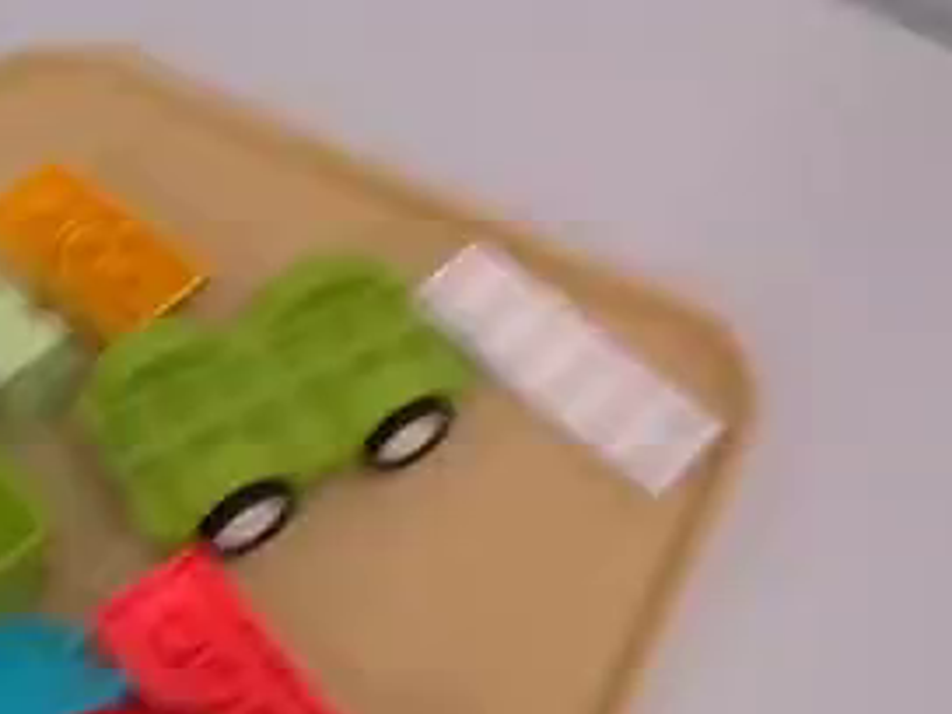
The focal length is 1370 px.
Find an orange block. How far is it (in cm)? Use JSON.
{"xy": [54, 225], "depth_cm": 38.5}
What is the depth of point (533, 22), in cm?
49.4
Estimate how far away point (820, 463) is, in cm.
40.6
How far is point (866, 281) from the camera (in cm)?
44.8
